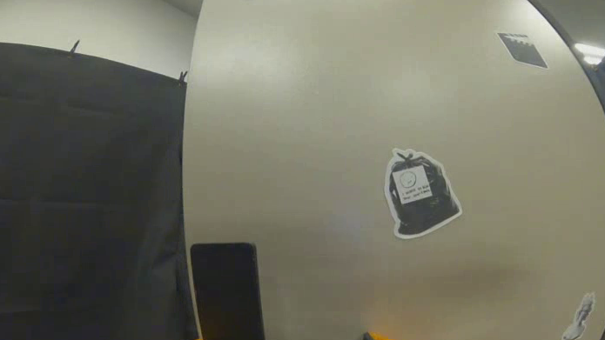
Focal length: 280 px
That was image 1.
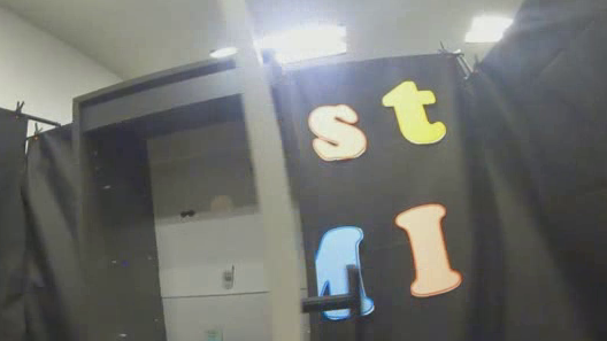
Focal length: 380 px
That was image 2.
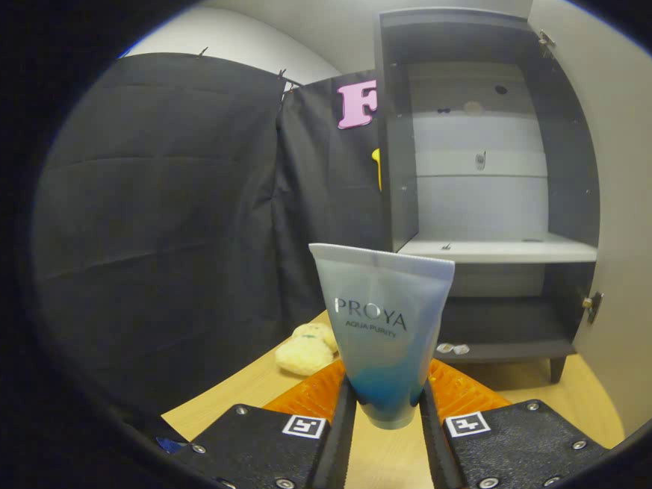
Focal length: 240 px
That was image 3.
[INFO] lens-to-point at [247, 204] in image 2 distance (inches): 33
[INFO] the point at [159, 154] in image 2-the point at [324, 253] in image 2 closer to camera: point at [159, 154] in image 2
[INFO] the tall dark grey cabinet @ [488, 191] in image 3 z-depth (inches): 19
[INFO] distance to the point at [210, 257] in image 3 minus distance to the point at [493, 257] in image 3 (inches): 21
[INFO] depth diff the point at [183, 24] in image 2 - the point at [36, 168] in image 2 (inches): 50
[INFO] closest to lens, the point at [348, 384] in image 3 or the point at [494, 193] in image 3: point at [348, 384] in image 3
